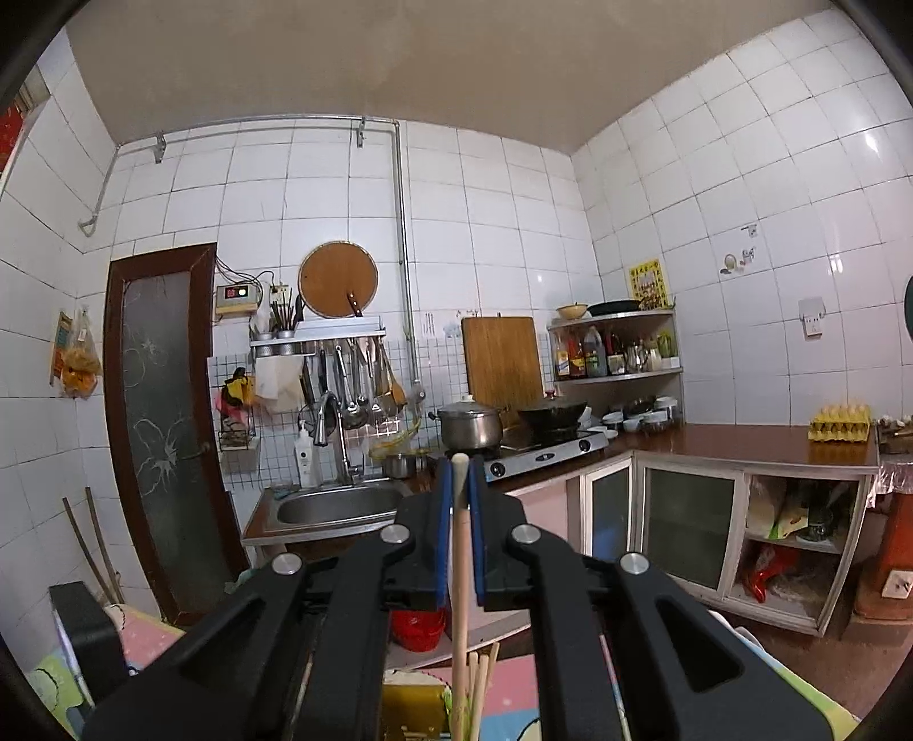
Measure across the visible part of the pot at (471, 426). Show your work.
Real size ~ 24.0 cm
Opposite edges: (441, 439), (498, 412)
Apparent size = sqrt((498 - 441)**2 + (439 - 412)**2) = 63 px
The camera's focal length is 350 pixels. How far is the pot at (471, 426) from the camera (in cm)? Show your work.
Distance = focal length * real size / apparent size = 350 * 24.0 / 63 = 133.3 cm
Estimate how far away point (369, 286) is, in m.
1.544
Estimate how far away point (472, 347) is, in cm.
172.6
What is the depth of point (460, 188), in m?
1.799
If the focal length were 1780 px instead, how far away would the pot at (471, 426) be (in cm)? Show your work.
Distance = focal length * real size / apparent size = 1780 * 24.0 / 63 = 678.1 cm
